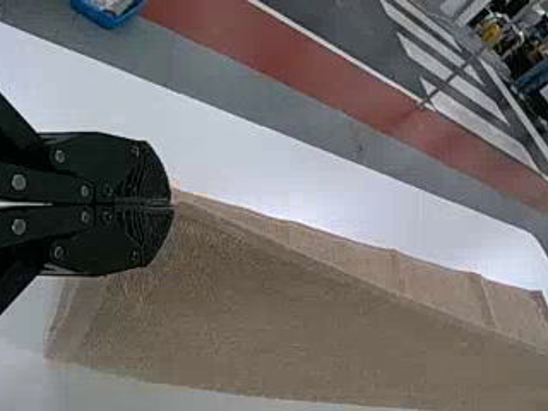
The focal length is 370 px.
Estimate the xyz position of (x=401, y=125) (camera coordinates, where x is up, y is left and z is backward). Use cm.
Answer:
(65.0, -104.3, -295.9)

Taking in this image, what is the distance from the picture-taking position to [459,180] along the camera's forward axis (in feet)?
9.839

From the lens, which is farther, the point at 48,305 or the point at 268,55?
the point at 268,55

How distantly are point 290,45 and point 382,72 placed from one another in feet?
3.920

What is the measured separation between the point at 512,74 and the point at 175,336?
894.4 centimetres

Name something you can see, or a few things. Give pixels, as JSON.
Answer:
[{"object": "brown towel", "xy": [293, 317]}]

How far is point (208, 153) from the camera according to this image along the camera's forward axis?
0.446 meters

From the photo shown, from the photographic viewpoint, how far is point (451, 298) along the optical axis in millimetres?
541

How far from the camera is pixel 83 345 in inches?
10.22

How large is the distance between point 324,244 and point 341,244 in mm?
31

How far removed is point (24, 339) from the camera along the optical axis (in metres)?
0.257

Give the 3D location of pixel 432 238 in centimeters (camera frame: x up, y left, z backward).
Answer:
(-5.7, -27.1, -61.7)

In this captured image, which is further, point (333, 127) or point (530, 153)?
point (530, 153)

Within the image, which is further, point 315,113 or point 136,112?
point 315,113

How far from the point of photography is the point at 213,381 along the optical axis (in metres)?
0.298

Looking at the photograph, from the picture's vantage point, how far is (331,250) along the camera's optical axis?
457mm

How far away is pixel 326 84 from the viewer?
8.594ft

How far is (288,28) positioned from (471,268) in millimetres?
2642
